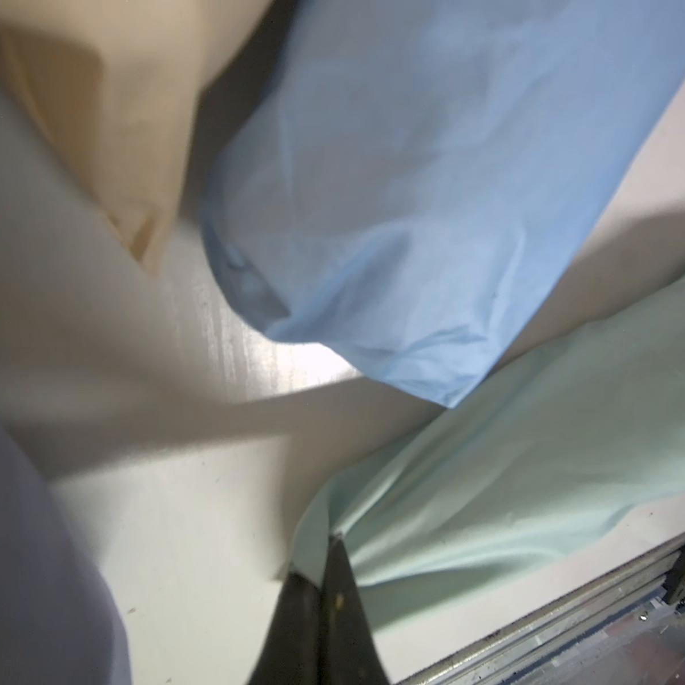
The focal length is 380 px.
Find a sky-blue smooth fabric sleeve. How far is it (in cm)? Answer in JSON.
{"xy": [395, 178], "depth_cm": 5.0}
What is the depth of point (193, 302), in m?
0.091
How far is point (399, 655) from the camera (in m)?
0.212
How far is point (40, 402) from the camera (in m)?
0.087
